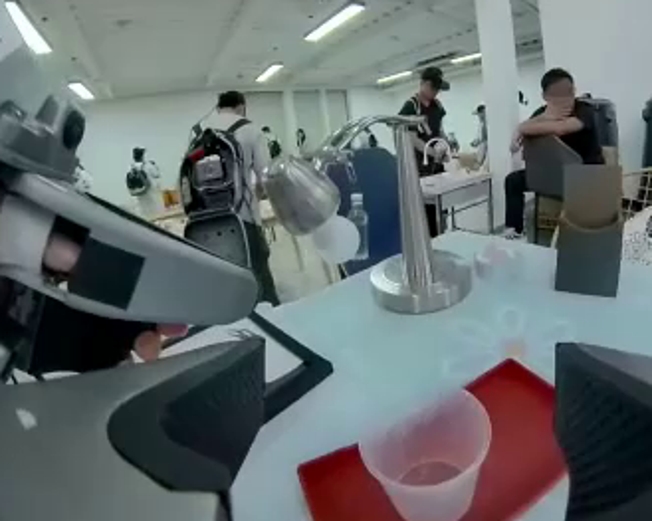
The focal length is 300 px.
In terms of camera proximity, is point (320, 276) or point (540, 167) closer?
point (540, 167)

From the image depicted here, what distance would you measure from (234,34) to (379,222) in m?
3.481

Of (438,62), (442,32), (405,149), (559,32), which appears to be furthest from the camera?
(438,62)

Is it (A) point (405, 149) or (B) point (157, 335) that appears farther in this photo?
(A) point (405, 149)

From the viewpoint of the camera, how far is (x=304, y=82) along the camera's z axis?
4639mm

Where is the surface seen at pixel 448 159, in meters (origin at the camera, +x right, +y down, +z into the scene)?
(0.848, -0.704, 1.891)

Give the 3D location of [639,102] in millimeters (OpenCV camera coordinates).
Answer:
(2427, -1183, 1309)

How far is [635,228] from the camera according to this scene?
52.4 centimetres

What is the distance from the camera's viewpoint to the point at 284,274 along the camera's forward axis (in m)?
2.746

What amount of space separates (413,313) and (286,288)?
85.75 inches

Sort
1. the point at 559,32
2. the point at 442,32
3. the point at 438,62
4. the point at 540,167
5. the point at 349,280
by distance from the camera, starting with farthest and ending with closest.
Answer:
the point at 438,62 > the point at 442,32 > the point at 559,32 > the point at 540,167 > the point at 349,280

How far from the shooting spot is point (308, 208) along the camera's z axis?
9.47 inches

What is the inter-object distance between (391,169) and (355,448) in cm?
113.8

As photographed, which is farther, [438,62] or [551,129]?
[438,62]

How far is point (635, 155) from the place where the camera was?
4.863 ft

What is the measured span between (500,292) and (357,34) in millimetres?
4540

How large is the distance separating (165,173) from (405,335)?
5777mm

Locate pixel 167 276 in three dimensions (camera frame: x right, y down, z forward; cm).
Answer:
(-5.6, 0.7, 10.7)

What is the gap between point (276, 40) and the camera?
3.621 m

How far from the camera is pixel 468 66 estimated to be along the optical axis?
12.186 feet

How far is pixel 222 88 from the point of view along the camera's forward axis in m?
4.855

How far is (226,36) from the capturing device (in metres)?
3.289

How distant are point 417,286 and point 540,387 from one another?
0.204 meters
